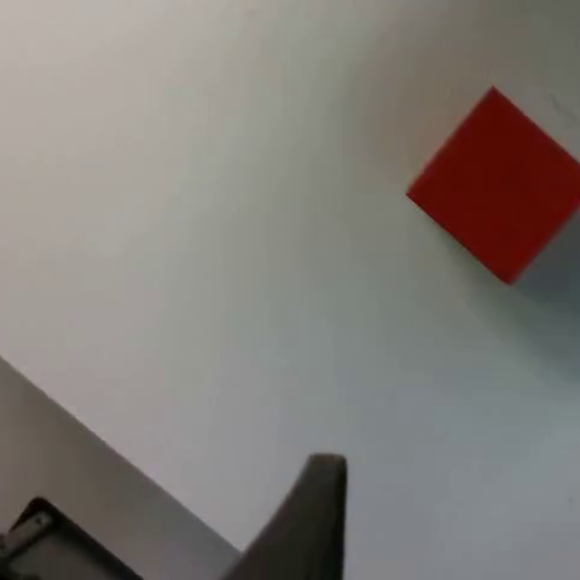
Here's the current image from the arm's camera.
**Please report the distance between the lens and the cube. A rough figure will do.**
259 millimetres

**the cube, width
A rough figure will do.**
51 millimetres

